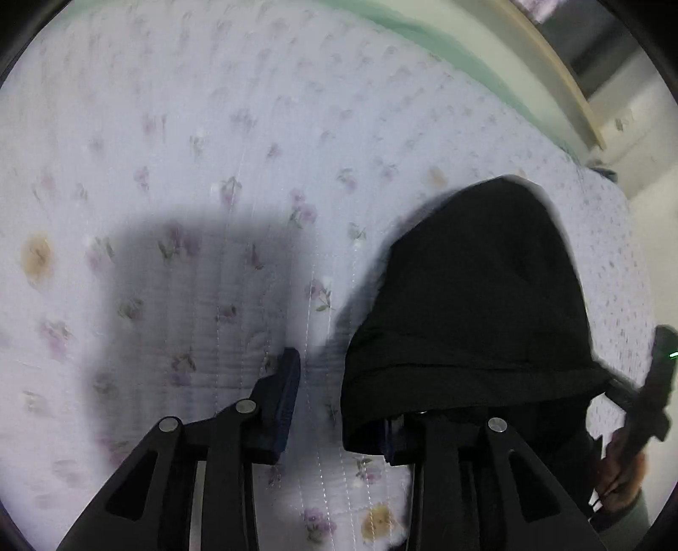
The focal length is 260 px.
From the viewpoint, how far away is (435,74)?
20.0 cm

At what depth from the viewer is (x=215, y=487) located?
0.044m

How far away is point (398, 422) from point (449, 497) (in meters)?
0.033

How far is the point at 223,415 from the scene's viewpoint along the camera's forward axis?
6.9cm

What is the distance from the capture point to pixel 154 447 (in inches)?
2.03

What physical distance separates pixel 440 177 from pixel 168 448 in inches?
8.57

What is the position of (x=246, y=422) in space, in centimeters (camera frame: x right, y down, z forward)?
(-2.6, 4.0, 6.8)

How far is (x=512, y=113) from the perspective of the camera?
0.882ft

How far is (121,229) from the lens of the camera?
80 mm

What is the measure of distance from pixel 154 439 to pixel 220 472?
0.026 metres

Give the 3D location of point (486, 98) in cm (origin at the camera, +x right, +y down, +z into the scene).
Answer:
(20.8, -26.0, 24.1)

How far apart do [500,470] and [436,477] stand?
0.018 m

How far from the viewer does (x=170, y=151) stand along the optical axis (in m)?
0.093

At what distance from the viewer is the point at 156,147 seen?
90mm
